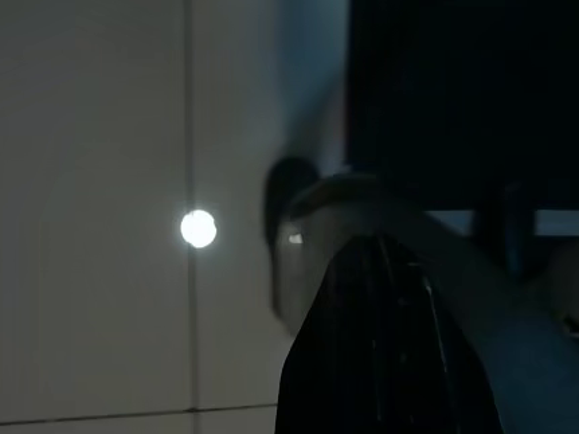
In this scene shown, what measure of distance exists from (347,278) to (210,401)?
581 millimetres

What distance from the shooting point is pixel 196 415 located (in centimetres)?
63.4

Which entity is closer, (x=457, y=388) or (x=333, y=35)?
(x=457, y=388)

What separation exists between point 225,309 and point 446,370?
560mm

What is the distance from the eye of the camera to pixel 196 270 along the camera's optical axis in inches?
24.18

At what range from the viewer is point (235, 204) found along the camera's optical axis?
610 mm

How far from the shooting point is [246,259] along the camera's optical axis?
24.29 inches

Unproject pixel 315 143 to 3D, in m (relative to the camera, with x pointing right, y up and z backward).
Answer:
(0.029, 0.081, -0.600)

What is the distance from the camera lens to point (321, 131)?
0.600m

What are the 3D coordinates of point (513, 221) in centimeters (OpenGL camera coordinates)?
(25.9, -0.5, -61.3)

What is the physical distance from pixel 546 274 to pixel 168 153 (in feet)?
1.312

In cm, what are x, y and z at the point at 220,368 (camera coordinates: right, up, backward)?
(-7.5, -16.9, -63.0)

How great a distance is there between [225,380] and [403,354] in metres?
0.587

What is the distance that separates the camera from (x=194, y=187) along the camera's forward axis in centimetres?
60.4

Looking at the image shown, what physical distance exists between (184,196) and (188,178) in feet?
0.068

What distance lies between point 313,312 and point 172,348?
55.9 centimetres

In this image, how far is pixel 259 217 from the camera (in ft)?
2.006

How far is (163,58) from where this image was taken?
0.582 meters

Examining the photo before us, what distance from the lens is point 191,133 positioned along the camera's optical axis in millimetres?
596

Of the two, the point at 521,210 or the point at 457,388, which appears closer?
the point at 457,388
